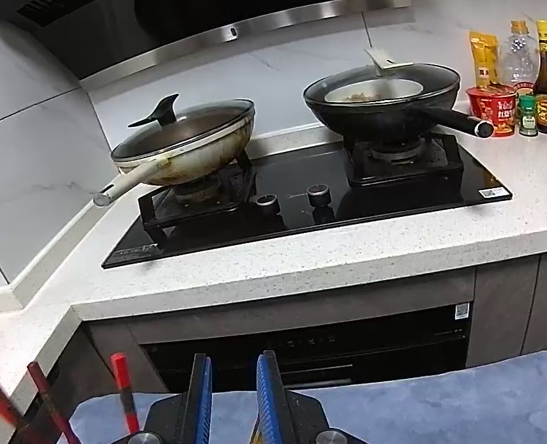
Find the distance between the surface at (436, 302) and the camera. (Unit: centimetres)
57.7 cm
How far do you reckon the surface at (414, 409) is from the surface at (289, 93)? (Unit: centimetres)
84.4 cm
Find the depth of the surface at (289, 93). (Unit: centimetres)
101.2 cm
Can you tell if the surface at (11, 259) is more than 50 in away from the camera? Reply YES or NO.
NO
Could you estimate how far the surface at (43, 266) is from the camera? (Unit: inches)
28.7 in
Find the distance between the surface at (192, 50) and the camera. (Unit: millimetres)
914 mm
